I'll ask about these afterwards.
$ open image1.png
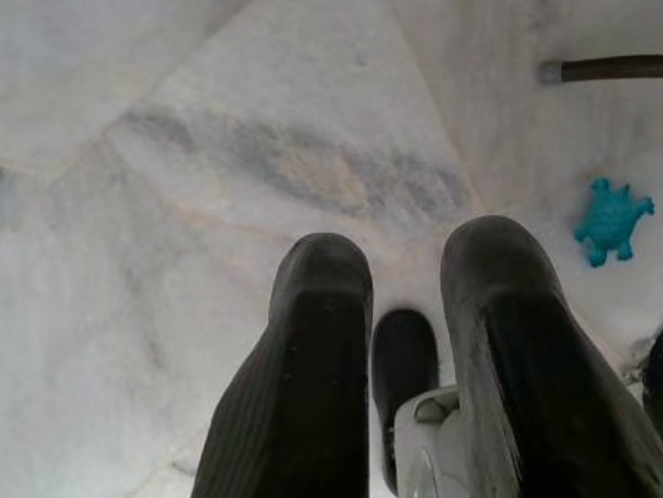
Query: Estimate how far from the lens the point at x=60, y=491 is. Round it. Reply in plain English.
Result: Relative to the camera, the point at x=60, y=491 sits at a depth of 68 centimetres.
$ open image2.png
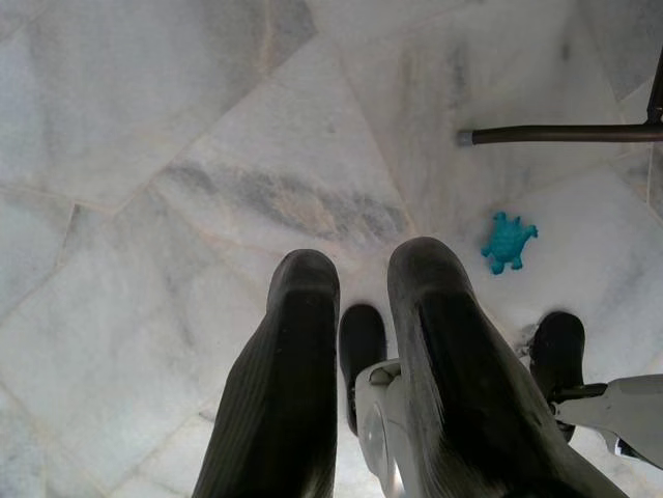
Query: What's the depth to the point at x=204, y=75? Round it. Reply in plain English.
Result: From where the picture was taken, the point at x=204, y=75 is about 67 centimetres away.
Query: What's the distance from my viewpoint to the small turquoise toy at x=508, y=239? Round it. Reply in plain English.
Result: The depth at the small turquoise toy at x=508, y=239 is 64 centimetres.
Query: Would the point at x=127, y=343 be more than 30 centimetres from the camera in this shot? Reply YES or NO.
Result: YES
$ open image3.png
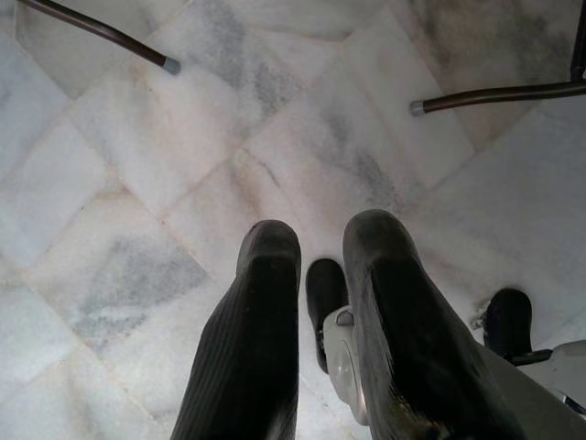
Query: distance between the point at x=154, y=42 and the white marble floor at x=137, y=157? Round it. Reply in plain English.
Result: The Euclidean distance from the point at x=154, y=42 to the white marble floor at x=137, y=157 measures 22 centimetres.
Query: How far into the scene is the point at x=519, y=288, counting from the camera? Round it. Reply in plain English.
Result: The distance from the camera to the point at x=519, y=288 is 65 centimetres.
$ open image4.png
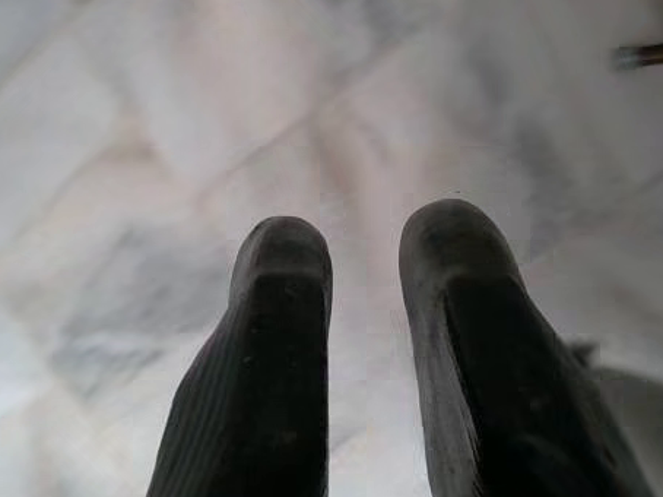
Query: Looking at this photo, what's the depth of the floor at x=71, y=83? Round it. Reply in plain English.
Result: The distance from the camera to the floor at x=71, y=83 comes out to 74 centimetres.
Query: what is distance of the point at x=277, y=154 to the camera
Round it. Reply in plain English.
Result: The point at x=277, y=154 has a depth from the camera of 67 centimetres.
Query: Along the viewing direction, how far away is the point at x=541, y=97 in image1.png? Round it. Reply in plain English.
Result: The camera sees the point at x=541, y=97 in image1.png at a depth of 64 centimetres.
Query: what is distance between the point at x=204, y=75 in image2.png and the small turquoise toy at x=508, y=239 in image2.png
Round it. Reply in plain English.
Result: Taking depth into account, the point at x=204, y=75 in image2.png and the small turquoise toy at x=508, y=239 in image2.png are 54 centimetres apart.
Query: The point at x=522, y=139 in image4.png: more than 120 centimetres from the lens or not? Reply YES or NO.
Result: NO
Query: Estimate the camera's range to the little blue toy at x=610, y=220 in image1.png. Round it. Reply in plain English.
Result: The z-distance from the camera to the little blue toy at x=610, y=220 in image1.png is 62 centimetres.
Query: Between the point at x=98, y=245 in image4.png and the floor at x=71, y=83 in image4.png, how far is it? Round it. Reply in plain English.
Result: Measured point to point, the floor at x=71, y=83 in image4.png and the point at x=98, y=245 in image4.png are 22 centimetres apart.
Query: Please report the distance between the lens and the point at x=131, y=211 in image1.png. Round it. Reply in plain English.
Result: The range from the camera to the point at x=131, y=211 in image1.png is 68 centimetres.
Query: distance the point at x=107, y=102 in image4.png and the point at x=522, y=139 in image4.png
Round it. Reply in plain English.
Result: From the point at x=107, y=102 in image4.png to the point at x=522, y=139 in image4.png it is 50 centimetres.
